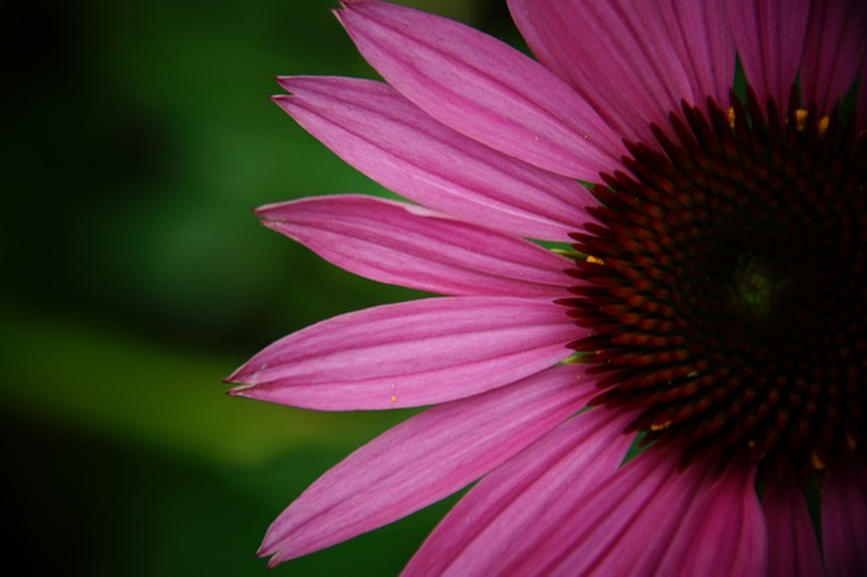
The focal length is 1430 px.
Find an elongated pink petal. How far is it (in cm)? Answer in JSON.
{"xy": [408, 354], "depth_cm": 12.7}
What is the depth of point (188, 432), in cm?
16.7
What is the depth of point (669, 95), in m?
0.13
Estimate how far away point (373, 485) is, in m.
0.12
